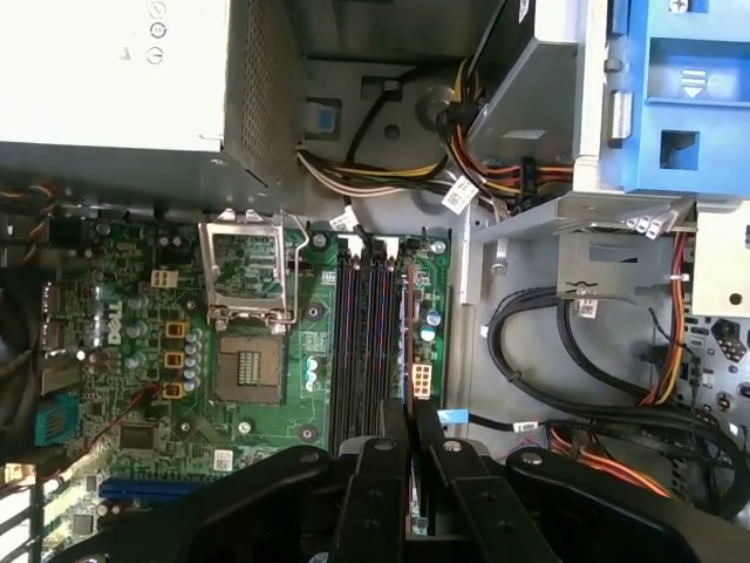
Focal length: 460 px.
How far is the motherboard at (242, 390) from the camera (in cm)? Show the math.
Real span ≈ 22.8 cm
Edge pixels: (64, 385), (441, 397)
Span in pixels = √((441 − 64)² + (397 − 385)²) = 377 px
Depth = focal length × real span / span in pixels = 460 × 22.8 / 377 = 27.8 cm
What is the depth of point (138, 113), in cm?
13.8
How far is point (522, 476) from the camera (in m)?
0.104
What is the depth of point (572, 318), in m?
0.294
